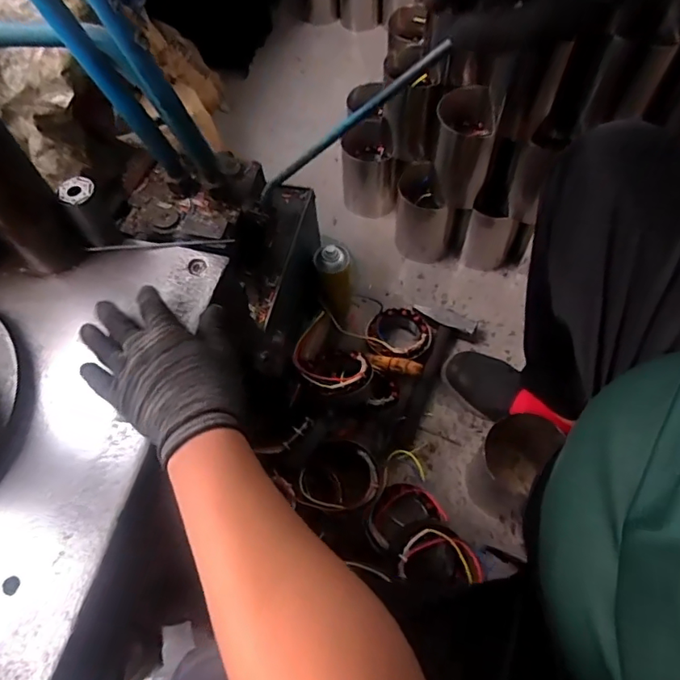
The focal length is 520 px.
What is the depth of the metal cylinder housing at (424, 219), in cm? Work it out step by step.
Edges: (428, 161), (421, 263)
Physical size ≈ 20.8 cm
Size in pixels = √((428 - 421)² + (263 - 161)²) = 102 px
Distance = focal length · physical size / size in pixels = 520 · 20.8 / 102 = 106.0 cm
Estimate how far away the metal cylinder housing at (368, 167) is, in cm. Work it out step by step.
Edges: (368, 118), (372, 218)
Physical size ≈ 22.0 cm
Size in pixels = √((372 - 368)² + (218 - 118)²) = 100 px
Distance = focal length · physical size / size in pixels = 520 · 22.0 / 100 = 114.4 cm
